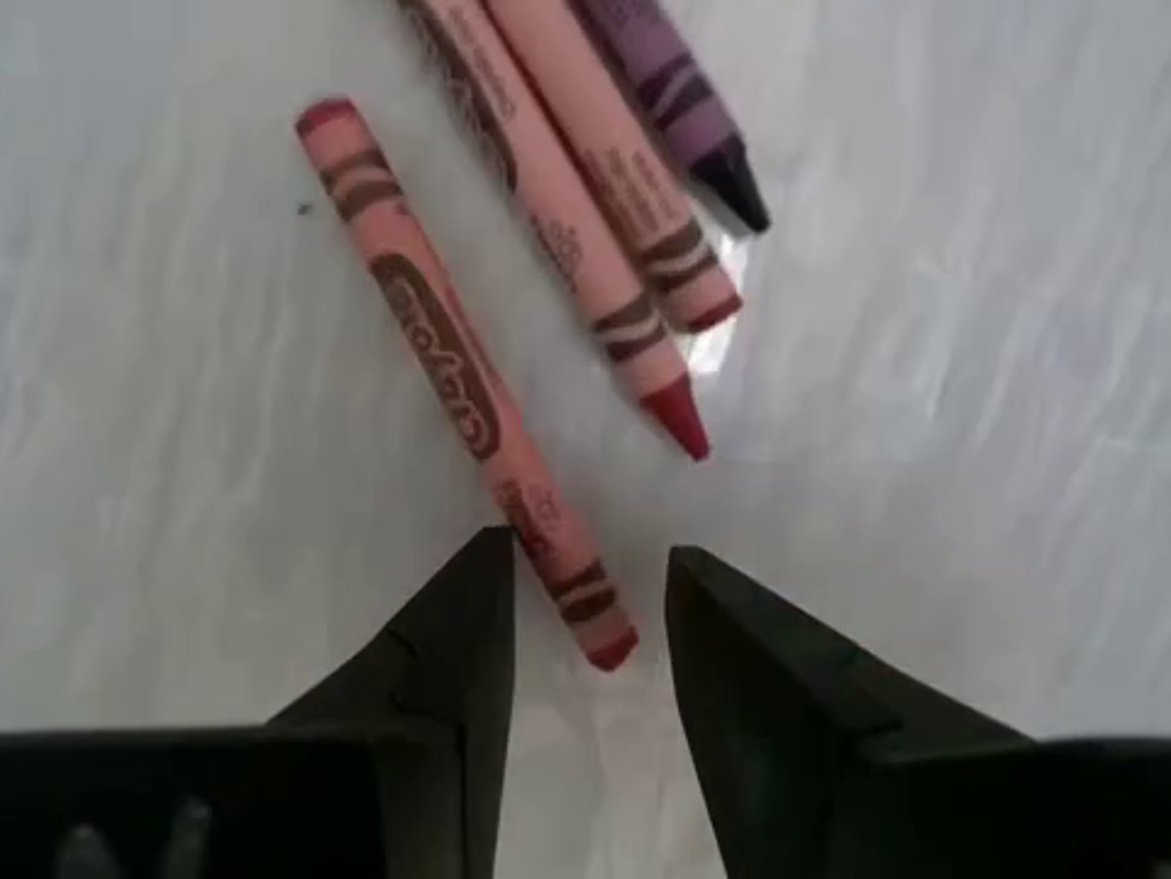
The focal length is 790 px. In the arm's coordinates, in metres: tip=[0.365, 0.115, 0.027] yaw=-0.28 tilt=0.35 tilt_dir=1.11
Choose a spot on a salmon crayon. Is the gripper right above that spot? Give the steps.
Salmon crayon: pixel (452, 355)
Going straight down, the gripper lands at: (599, 576)
Offset right in the picture ~ -0.020 m
Offset up in the picture ~ 0.030 m
Picture right, in the arm's axes = (cos(yaw), sin(yaw)) = (cos(-0.28), sin(-0.28)) = (0.961, -0.276)
Picture up, in the arm's axes = (-sin(yaw), cos(yaw)) = (0.276, 0.961)
Move = offset right * picture right + offset up * picture up = -0.020 * (0.961, -0.276) + 0.030 * (0.276, 0.961) = (-0.011, 0.034) m
New position = tip + move = (0.365, 0.115) + (-0.011, 0.034) = (0.354, 0.149) m
Distance to move = sqrt((-0.011)**2 + 0.034**2) = 0.036 m
Lined up (within 0.02 m)? 0.036 >= 0.02, so no
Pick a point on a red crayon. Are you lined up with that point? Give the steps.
Red crayon: pixel (574, 186)
Going straight down, the gripper lands at: (599, 576)
Offset right in the picture ~ -0.004 m
Offset up in the picture ~ 0.051 m
Picture right, in the arm's axes = (cos(yaw), sin(yaw)) = (cos(-0.28), sin(-0.28)) = (0.961, -0.276)
Picture up, in the arm's axes = (-sin(yaw), cos(yaw)) = (0.276, 0.961)
Move = offset right * picture right + offset up * picture up = -0.004 * (0.961, -0.276) + 0.051 * (0.276, 0.961) = (0.010, 0.050) m
New position = tip + move = (0.365, 0.115) + (0.010, 0.050) = (0.375, 0.165) m
Distance to move = sqrt(0.010**2 + 0.050**2) = 0.051 m
Lined up (within 0.02 m)? 0.051 >= 0.02, so no
